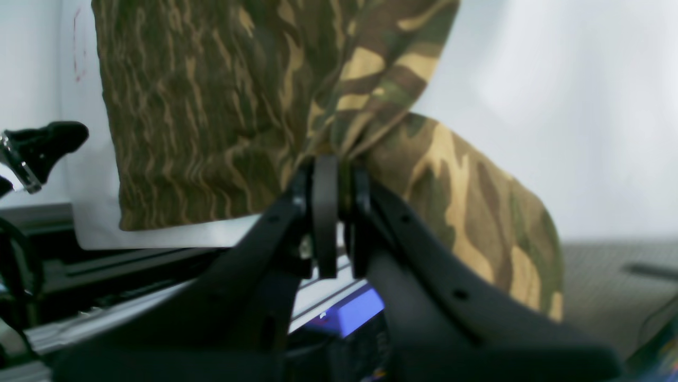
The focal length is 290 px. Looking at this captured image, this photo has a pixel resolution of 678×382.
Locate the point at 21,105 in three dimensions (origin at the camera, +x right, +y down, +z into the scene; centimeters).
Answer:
(-72.9, -19.7, 65.0)

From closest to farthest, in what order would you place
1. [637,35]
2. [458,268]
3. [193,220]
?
[458,268], [637,35], [193,220]

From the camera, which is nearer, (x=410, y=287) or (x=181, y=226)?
(x=410, y=287)

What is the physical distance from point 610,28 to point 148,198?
537 mm

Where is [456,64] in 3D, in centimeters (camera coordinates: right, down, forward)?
(8.1, -8.7, 20.0)

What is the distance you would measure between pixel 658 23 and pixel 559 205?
111mm

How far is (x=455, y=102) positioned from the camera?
0.668 ft

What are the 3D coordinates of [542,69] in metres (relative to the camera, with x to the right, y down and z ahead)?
(0.127, -0.077, 0.181)

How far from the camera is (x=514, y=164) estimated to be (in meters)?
0.193

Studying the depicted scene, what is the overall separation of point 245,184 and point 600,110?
297 millimetres

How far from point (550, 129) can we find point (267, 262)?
0.650ft

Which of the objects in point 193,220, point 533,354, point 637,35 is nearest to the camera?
point 533,354

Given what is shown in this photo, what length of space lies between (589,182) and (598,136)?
0.091 ft

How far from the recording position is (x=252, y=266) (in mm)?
66

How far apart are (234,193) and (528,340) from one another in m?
0.317

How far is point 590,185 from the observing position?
0.582 ft

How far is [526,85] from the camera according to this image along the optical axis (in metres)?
0.186

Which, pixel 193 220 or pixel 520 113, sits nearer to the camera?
pixel 520 113

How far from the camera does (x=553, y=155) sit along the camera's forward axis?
18.4cm

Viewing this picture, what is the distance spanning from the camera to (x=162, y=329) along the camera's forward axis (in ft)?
0.163

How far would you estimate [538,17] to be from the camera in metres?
0.178

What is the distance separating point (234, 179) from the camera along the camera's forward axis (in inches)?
12.61

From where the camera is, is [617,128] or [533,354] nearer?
[533,354]
